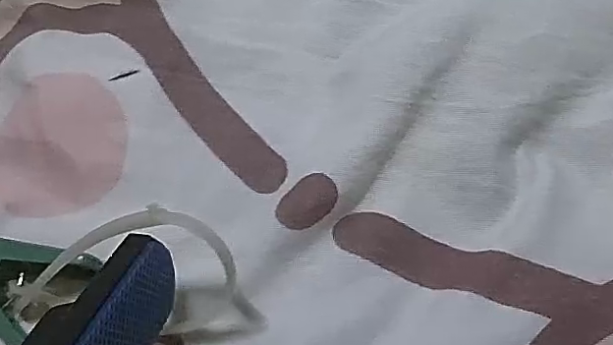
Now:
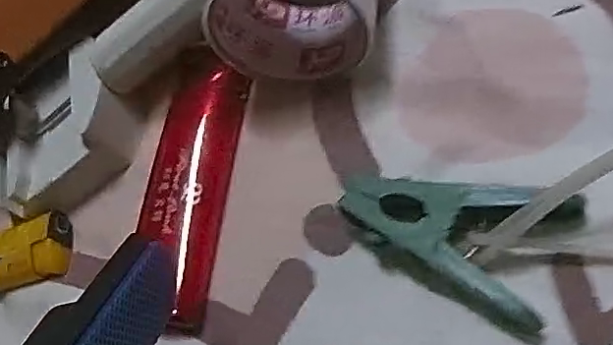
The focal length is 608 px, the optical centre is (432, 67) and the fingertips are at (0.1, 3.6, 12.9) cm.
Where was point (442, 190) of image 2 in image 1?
out of view
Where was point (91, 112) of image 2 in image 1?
out of view
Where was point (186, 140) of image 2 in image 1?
out of view
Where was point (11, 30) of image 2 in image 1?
out of view
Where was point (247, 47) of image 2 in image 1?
out of view
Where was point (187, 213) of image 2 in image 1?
out of view
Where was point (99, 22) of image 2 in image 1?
out of view
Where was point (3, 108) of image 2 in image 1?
out of view
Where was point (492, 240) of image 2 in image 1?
[24, 291]
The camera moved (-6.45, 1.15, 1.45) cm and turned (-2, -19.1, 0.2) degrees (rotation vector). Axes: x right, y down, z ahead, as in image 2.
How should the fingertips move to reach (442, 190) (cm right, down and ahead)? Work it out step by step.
Same point in image 1: out of view, so can't triangulate
Depth ≈ 13.0 cm
Right of the camera = (x − centre x) × depth / focal length = (442 − 432) × 13.0 / 608 = 0.2 cm
Down from the camera = (y − centre y) × depth / focal length = (190 − 67) × 13.0 / 608 = 2.6 cm
Offset = (right, down, depth) − fingertips = (0.2, 2.6, 13.0) − (0.1, 3.6, 12.9) = (0.1, -1.0, 0.1) cm
Between the fingers? yes
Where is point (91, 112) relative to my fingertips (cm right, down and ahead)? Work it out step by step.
Same point in image 1: out of view, so can't triangulate
Depth ≈ 15.5 cm
Right of the camera ≈ -9.8 cm
Down from the camera ≈ 1.3 cm
Offset = (right, down, depth) − fingertips = (-9.8, 1.3, 15.5) − (0.1, 3.6, 12.9) = (-9.9, -2.3, 2.6) cm
Between the fingers? no
